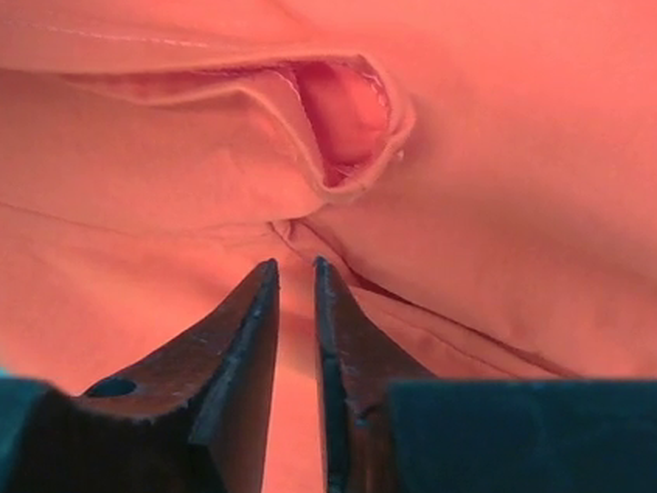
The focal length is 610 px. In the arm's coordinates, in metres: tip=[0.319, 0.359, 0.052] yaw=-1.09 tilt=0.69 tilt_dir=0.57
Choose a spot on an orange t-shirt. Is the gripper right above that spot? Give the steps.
Orange t-shirt: pixel (123, 69)
Spot straight below the gripper: (305, 250)
Error right in the image ~ -0.046 m
Error up in the image ~ 0.051 m
Image right, in the arm's axes = (cos(yaw), sin(yaw)) = (cos(-1.09), sin(-1.09)) = (0.462, -0.887)
Image up, in the arm's axes = (-sin(yaw), cos(yaw)) = (0.887, 0.462)
Move = error right * image right + error up * image up = -0.046 * (0.462, -0.887) + 0.051 * (0.887, 0.462) = (0.024, 0.064) m
New position = tip + move = (0.319, 0.359) + (0.024, 0.064) = (0.343, 0.423) m
Length of the move = sqrt(0.024**2 + 0.064**2) = 0.068 m
Lined up (within 0.02 m)? 0.068 >= 0.02, so no
